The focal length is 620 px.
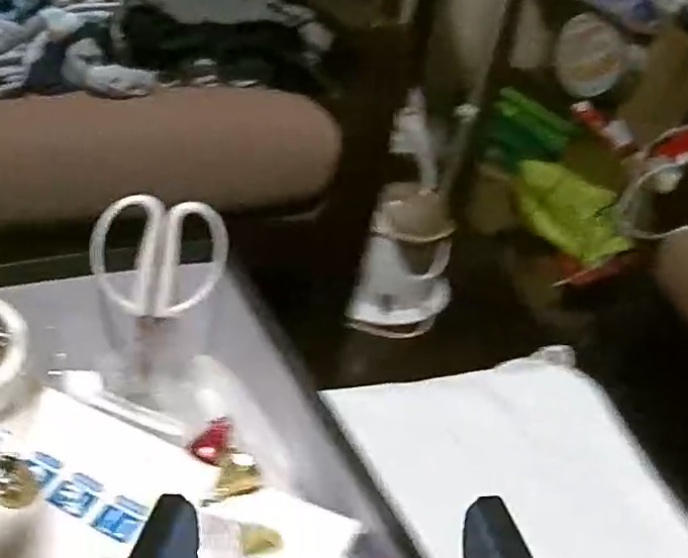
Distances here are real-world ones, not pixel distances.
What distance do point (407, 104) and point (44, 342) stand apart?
1.202 metres

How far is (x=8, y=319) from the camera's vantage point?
0.866 feet

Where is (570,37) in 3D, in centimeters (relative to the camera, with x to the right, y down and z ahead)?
(61.7, -67.5, 155.3)

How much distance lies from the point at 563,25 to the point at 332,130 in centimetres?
108.0

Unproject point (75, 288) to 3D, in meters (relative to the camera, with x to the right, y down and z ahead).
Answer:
(-0.150, 0.003, 0.328)

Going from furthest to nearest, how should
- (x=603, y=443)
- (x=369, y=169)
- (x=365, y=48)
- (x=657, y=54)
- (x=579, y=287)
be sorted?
(x=657, y=54) > (x=579, y=287) > (x=369, y=169) > (x=365, y=48) > (x=603, y=443)

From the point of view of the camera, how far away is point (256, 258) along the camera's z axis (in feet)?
3.042

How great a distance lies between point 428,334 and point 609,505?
0.855 m

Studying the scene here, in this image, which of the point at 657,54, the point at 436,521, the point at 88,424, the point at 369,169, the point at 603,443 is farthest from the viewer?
the point at 657,54

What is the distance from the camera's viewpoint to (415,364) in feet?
3.818

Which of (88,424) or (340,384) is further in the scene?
(340,384)

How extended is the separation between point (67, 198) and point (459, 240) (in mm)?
1084

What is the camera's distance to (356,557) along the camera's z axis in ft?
0.792

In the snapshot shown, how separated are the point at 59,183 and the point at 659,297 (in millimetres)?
957

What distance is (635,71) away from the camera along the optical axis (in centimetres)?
144.4

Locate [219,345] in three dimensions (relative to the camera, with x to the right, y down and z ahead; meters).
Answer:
(-0.071, 0.038, 0.352)

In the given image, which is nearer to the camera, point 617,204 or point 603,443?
point 603,443

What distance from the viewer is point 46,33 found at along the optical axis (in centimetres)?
79.4

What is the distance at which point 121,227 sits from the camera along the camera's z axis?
79.3 centimetres

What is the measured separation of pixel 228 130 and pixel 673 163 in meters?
0.832

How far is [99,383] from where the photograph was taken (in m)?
0.333

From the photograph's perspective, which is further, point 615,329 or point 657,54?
point 657,54

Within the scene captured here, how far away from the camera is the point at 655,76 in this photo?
1454mm
